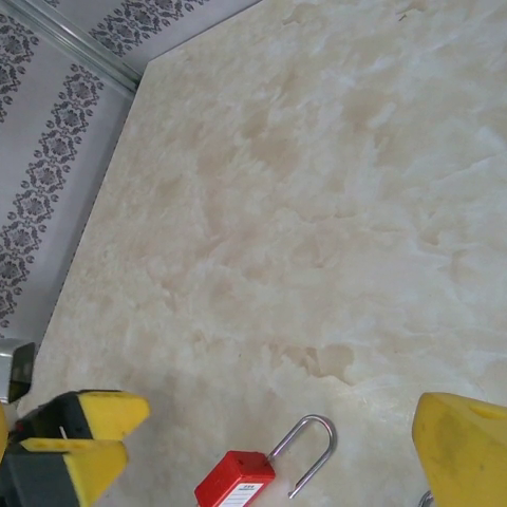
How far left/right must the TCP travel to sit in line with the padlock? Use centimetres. 2 centimetres right
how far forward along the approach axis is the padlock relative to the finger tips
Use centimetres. 12 centimetres
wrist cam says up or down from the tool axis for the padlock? down
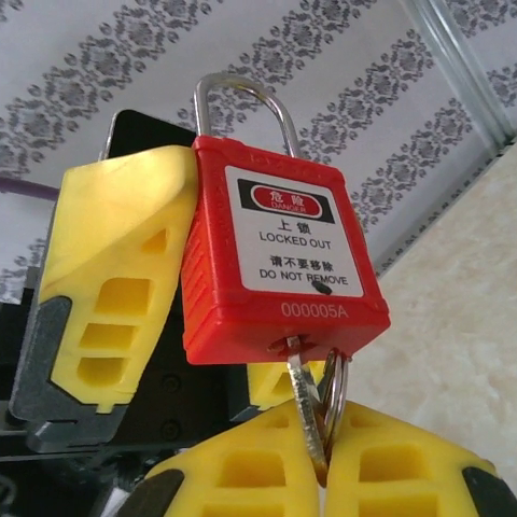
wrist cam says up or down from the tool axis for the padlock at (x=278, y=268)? up
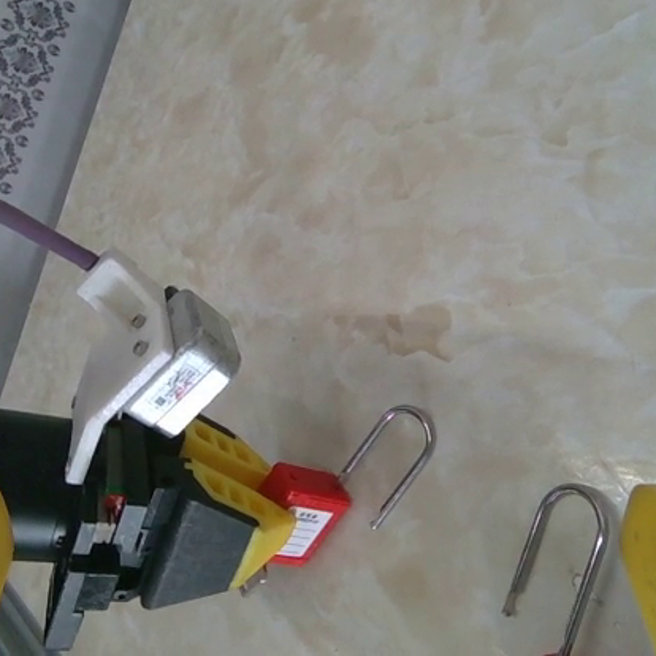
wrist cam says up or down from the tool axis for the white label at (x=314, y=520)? down
